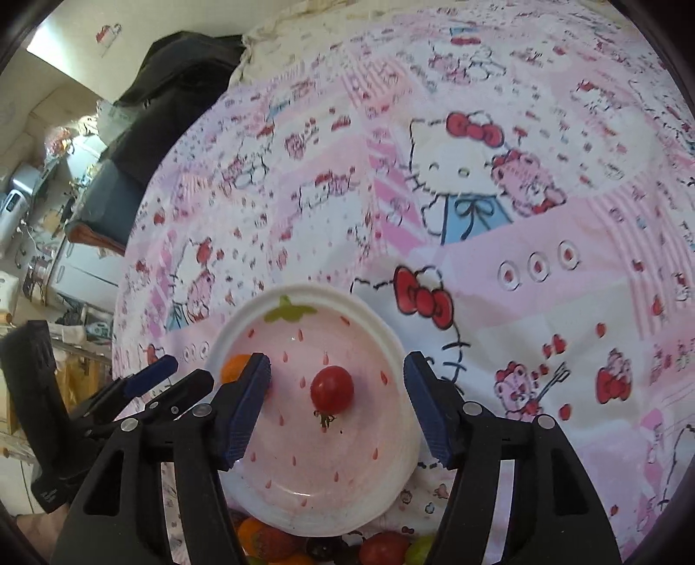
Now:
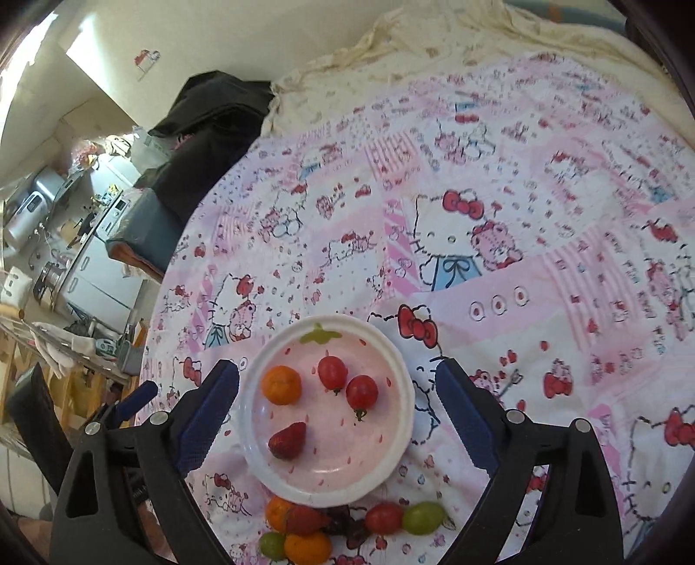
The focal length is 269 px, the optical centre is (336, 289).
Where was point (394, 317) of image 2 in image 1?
[388, 285]
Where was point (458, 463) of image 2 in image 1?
hidden
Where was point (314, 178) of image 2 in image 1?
[283, 116]
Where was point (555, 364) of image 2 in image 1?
[612, 357]
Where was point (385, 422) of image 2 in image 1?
[381, 432]
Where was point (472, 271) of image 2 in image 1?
[498, 216]
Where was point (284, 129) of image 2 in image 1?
[254, 76]
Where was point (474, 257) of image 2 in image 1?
[499, 196]
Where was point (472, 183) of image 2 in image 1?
[483, 105]
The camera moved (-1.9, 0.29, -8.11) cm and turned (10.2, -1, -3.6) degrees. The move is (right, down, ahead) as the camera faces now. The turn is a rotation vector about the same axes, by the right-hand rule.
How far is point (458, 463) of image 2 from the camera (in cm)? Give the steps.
Same point in image 1: hidden, so can't triangulate
Depth ≈ 15.8 cm
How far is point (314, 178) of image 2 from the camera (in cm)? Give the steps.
Same point in image 1: (283, 116)
Lens distortion: too large to triangulate
Depth ≈ 46.5 cm
